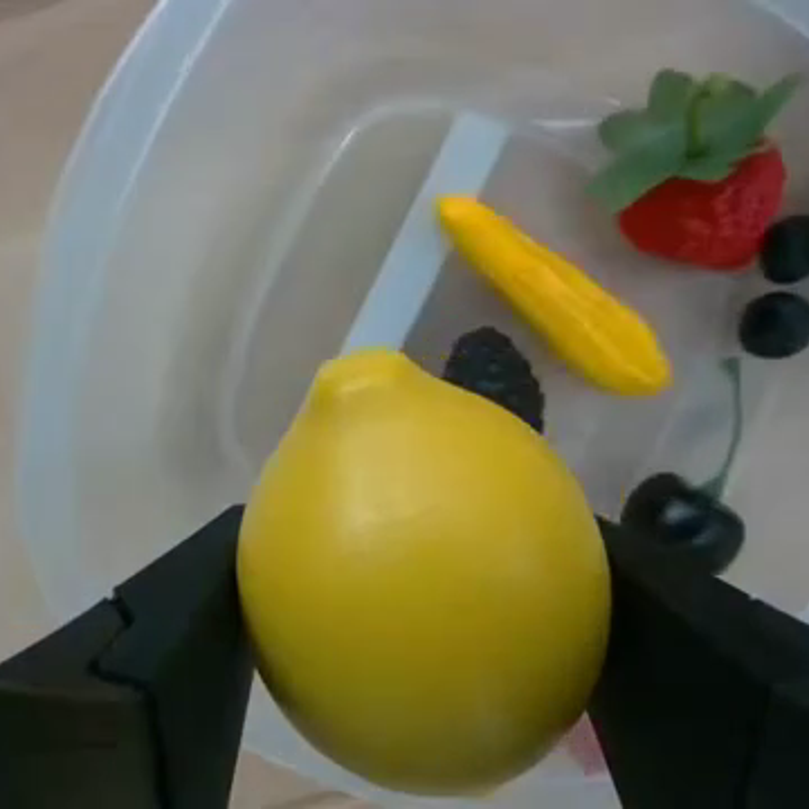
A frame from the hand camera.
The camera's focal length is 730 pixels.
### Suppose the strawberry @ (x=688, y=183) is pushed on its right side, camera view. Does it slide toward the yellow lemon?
yes

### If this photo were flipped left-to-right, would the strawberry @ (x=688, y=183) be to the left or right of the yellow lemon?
left

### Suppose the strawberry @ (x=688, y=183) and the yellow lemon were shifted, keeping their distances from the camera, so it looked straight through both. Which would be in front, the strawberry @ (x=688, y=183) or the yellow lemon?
the yellow lemon

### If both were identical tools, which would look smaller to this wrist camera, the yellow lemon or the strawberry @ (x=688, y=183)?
the strawberry

